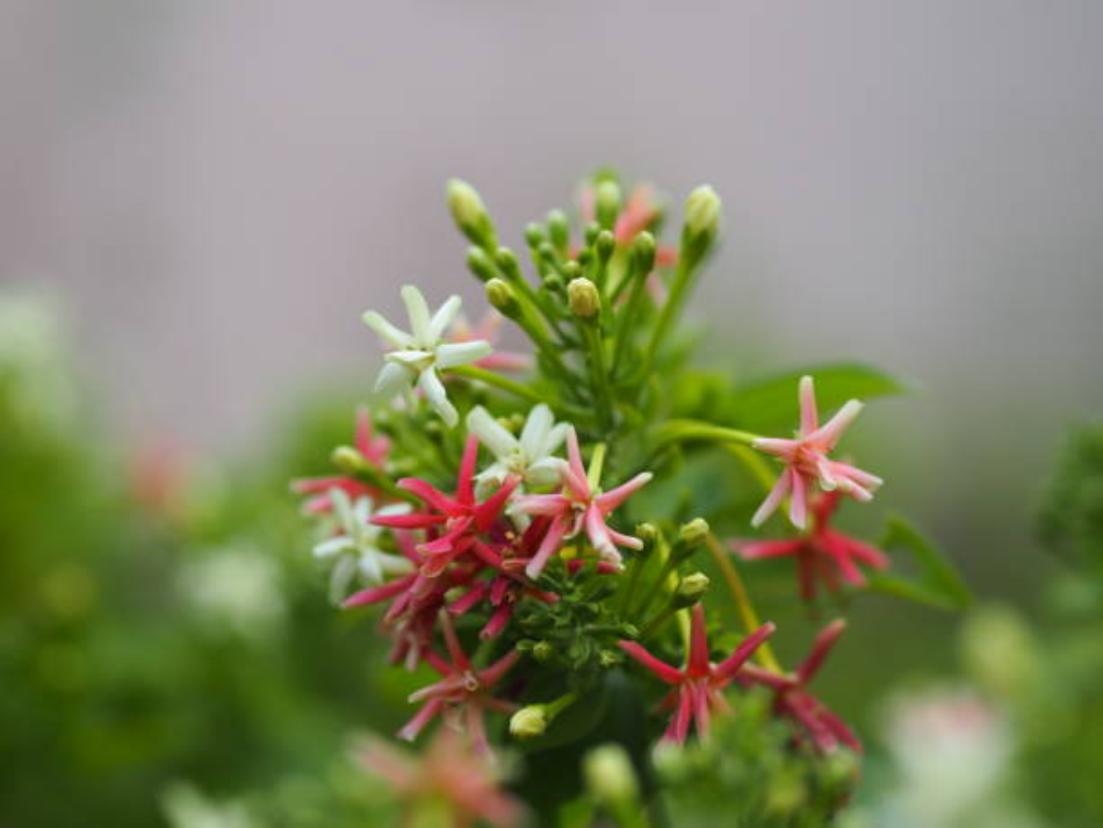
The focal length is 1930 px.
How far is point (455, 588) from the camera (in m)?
0.393
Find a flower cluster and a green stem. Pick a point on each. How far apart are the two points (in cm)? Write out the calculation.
Flower cluster: at (572, 489), depth: about 37.3 cm
Green stem: at (496, 381), depth: about 41.0 cm
Difference across the image: about 2.7 cm
Depth difference = 41.0 - 37.3 = 3.7 cm
Total distance = sqrt(difference across the image^2 + depth difference^2) = sqrt(2.7^2 + 3.7^2) = 4.6 cm
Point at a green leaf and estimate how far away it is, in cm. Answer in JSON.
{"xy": [829, 394], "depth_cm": 43.7}
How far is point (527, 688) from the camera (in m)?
0.409
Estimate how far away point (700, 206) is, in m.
0.425
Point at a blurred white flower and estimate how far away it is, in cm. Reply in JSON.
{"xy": [359, 545], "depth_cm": 41.0}
